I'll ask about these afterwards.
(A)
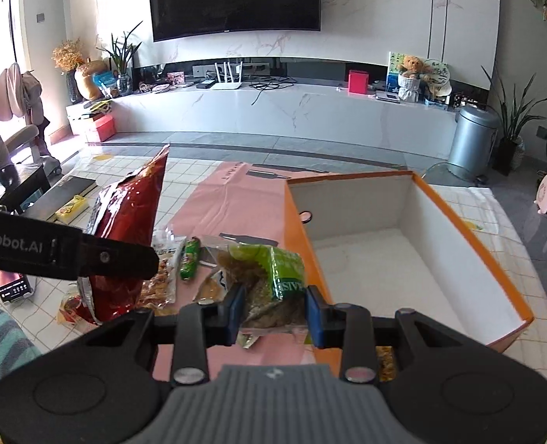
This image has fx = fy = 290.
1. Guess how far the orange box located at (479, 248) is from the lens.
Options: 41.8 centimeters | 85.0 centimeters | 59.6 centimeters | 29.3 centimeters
29.3 centimeters
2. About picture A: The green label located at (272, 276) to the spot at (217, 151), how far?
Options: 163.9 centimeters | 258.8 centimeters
163.9 centimeters
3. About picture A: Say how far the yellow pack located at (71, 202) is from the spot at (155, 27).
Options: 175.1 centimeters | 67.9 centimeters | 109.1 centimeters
175.1 centimeters
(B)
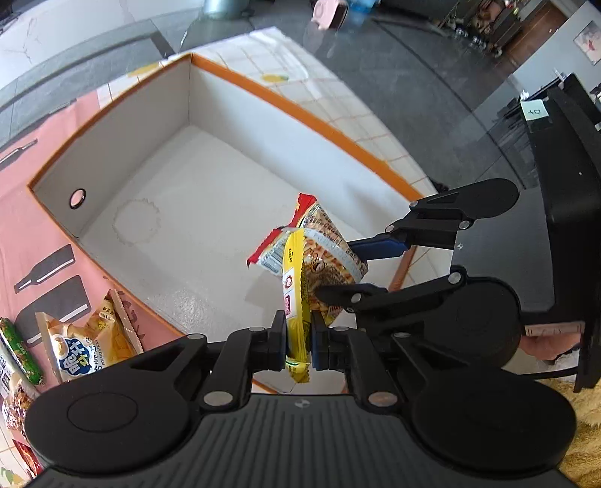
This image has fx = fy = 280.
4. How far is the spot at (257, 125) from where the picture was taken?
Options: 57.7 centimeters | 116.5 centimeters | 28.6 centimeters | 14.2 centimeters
28.6 centimeters
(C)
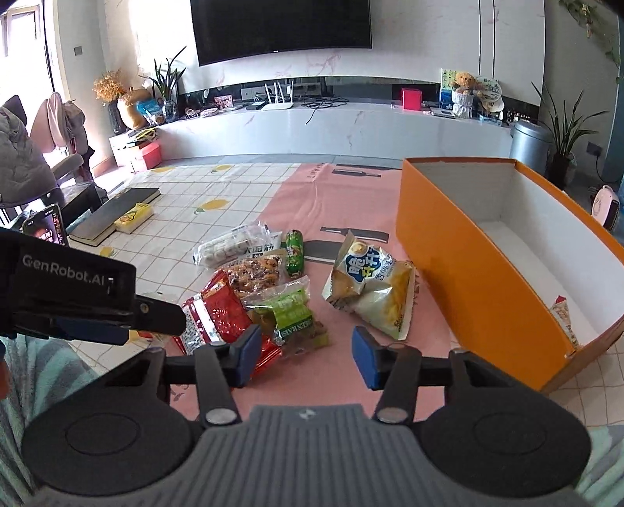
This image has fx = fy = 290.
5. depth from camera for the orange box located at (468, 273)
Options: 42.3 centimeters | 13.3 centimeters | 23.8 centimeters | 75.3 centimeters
23.8 centimeters
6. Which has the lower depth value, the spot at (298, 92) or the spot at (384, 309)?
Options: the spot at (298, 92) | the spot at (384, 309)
the spot at (384, 309)
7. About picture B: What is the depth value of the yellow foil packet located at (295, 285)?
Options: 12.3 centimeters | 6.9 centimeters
12.3 centimeters
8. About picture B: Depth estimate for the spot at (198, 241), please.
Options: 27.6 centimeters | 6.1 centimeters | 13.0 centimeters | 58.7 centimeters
27.6 centimeters
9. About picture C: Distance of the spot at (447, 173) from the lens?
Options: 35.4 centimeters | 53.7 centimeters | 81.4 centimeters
35.4 centimeters
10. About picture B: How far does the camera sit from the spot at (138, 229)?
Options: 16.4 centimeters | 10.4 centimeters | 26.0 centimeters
26.0 centimeters
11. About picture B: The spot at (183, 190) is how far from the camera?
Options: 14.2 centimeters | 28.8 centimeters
28.8 centimeters
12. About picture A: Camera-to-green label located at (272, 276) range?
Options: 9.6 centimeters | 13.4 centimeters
13.4 centimeters
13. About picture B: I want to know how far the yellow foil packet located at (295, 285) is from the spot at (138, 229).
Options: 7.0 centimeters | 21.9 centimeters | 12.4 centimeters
21.9 centimeters
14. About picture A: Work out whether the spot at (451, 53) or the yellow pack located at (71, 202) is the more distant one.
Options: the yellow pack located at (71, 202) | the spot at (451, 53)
the spot at (451, 53)
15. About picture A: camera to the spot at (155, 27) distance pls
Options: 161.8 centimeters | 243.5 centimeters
161.8 centimeters
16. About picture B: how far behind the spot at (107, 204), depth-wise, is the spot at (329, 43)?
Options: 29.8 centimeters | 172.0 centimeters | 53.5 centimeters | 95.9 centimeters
95.9 centimeters
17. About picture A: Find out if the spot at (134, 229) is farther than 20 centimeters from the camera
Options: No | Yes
No
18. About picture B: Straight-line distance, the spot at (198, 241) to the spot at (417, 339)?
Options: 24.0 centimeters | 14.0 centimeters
24.0 centimeters
